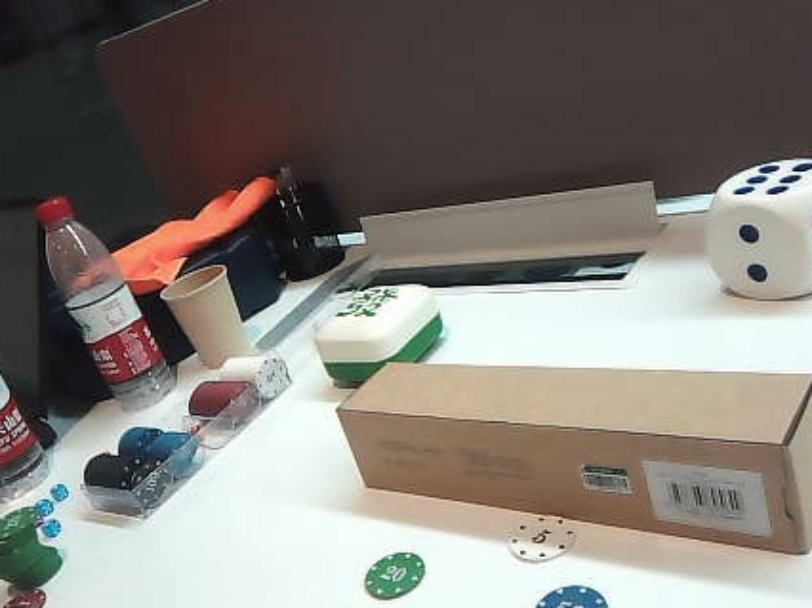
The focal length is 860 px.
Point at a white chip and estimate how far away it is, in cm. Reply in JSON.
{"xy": [538, 540], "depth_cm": 50.8}
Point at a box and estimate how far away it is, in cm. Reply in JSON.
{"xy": [715, 456], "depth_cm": 43.4}
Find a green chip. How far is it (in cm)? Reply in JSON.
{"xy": [395, 574], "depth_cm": 52.5}
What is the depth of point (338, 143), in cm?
104.1
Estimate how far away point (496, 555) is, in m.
0.51
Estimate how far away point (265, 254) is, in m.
1.05
